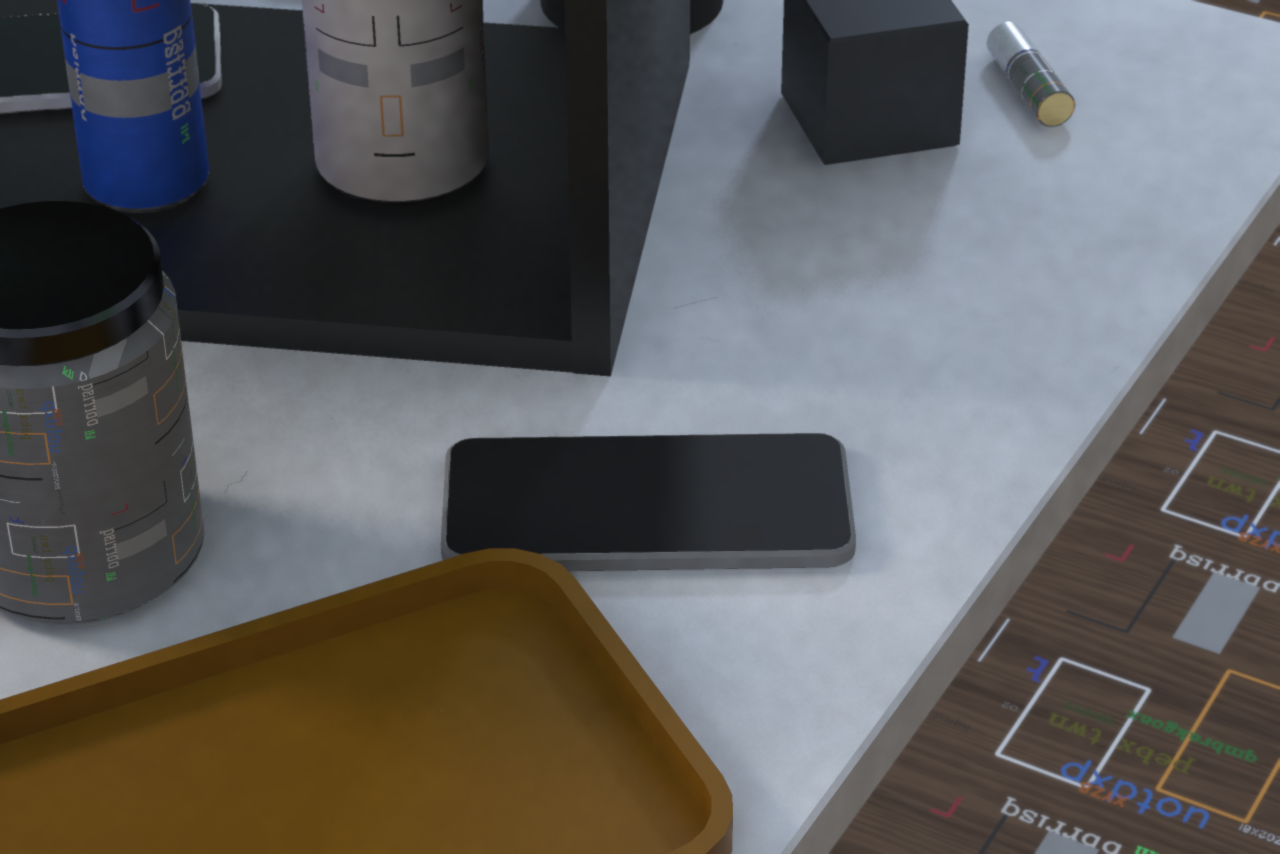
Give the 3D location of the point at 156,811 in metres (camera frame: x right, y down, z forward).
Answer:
(-0.158, 0.126, 0.946)

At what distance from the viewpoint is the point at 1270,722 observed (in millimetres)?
2298

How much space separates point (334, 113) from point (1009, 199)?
29.1 centimetres

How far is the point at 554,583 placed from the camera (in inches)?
40.10

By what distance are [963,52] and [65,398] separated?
46.4cm

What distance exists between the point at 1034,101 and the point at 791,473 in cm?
28.8

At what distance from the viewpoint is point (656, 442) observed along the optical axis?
109.4 cm

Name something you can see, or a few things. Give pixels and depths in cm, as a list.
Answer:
- cube (874, 75): 124.3 cm
- battery (1030, 74): 129.5 cm

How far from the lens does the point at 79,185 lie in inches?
48.30

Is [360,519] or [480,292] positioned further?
[480,292]

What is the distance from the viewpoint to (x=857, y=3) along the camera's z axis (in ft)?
4.11

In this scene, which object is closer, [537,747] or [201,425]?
[537,747]

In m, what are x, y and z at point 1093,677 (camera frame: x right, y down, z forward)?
(0.367, 0.203, 2.341)

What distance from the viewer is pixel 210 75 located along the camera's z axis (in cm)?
128.3

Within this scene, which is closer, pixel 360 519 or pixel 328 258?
pixel 360 519

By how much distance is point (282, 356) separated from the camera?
45.42 inches

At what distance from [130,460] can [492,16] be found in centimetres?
44.9

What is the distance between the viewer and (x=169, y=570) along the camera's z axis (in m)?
1.03
